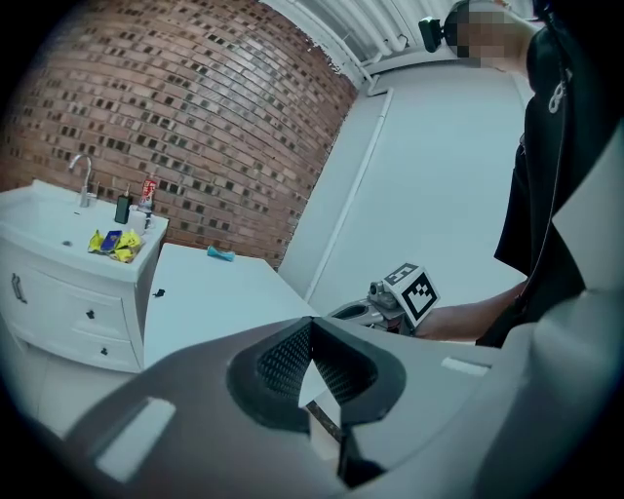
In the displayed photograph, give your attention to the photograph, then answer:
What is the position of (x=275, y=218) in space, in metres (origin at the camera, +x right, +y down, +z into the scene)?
(-0.262, -0.202, 1.032)

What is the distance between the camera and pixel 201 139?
1.855 ft

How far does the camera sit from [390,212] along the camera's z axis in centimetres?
68.2

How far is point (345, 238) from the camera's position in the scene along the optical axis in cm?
83.7

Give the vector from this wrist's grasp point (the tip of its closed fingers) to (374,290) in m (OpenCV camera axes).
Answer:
(0.103, 0.025, 0.133)

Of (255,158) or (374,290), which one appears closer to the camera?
(374,290)

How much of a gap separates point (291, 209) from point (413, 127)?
3.248 ft

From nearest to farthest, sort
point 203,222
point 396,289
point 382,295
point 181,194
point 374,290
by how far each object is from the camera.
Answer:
point 396,289 → point 382,295 → point 374,290 → point 181,194 → point 203,222

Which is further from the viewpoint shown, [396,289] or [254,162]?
[254,162]

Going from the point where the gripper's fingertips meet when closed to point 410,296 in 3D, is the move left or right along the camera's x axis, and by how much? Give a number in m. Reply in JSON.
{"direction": "right", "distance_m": 0.132}

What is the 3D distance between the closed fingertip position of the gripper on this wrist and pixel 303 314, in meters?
0.53

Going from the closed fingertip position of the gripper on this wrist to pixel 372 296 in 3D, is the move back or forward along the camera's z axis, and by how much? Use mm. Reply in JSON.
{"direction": "forward", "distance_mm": 133}

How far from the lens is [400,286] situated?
0.616 feet

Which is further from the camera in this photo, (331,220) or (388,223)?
(331,220)

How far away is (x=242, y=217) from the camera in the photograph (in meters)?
0.89

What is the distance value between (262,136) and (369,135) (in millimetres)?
713

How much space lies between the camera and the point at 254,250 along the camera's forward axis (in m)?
1.03

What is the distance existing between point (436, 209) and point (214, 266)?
1.03 metres

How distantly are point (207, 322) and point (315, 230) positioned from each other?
82.7 centimetres

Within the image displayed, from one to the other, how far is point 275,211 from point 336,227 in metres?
0.45

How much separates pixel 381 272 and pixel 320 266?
366 millimetres

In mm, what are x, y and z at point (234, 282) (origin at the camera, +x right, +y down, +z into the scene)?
(-328, 150, 573)

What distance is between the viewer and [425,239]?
54.9 cm

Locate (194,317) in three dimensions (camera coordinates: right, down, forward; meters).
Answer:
(-0.319, 0.192, 0.315)

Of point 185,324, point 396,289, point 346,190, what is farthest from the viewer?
point 346,190

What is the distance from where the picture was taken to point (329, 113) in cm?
92.8

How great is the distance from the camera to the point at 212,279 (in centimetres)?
51.0
